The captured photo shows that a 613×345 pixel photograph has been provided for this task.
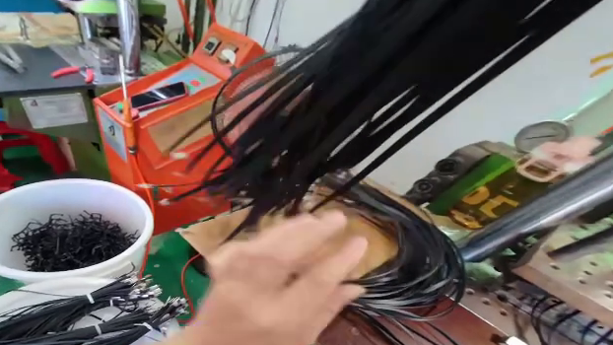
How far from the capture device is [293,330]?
14.9cm

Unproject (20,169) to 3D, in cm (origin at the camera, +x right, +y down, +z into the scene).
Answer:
(-153.2, -7.4, 144.5)

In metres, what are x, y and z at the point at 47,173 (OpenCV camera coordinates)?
(-1.390, -0.040, 1.479)

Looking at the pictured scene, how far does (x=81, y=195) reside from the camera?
0.97 meters

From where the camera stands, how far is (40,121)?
2.513ft

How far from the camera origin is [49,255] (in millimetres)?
745

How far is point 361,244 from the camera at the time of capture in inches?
6.72

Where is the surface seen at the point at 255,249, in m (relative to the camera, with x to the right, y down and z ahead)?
(-0.025, 0.052, 0.158)

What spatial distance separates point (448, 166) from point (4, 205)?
46.05 inches

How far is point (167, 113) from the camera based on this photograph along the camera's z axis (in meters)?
0.83

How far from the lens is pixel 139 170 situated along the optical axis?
0.86m

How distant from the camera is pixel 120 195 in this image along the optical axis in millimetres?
1021

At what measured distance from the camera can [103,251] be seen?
816 millimetres
